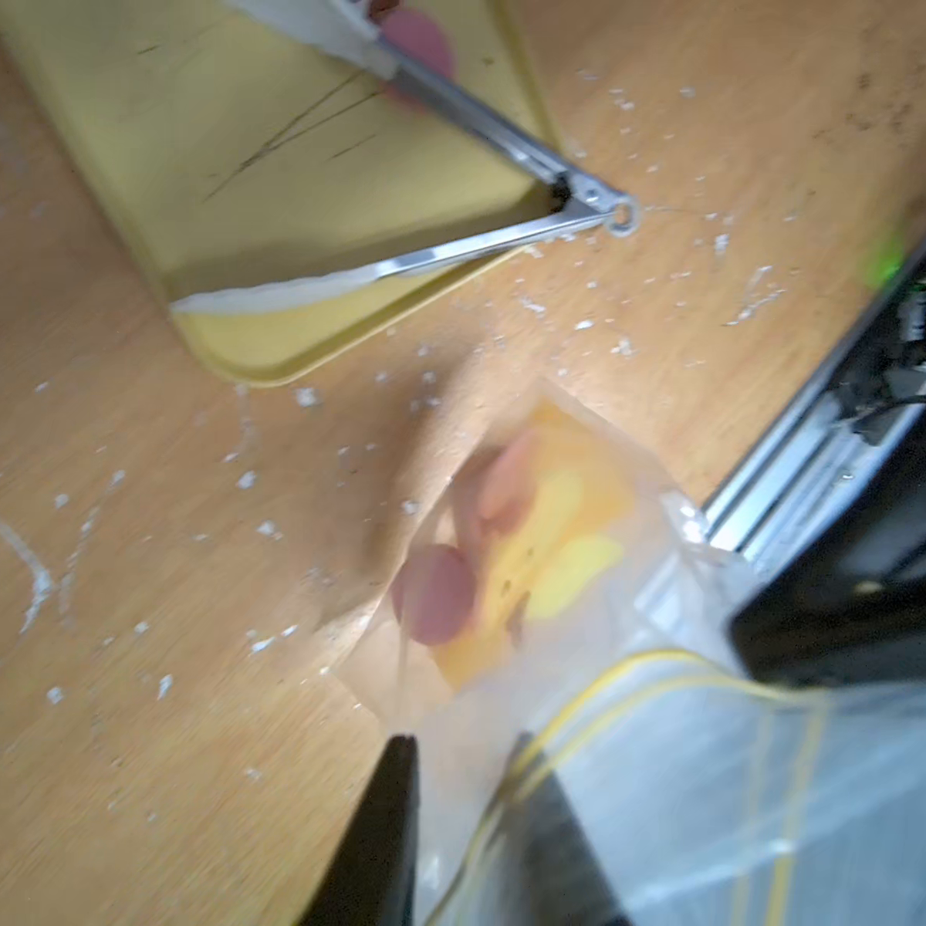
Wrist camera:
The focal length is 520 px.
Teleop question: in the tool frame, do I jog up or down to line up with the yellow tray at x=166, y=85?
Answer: up
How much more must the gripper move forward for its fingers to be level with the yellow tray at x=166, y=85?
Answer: roughly 218 millimetres
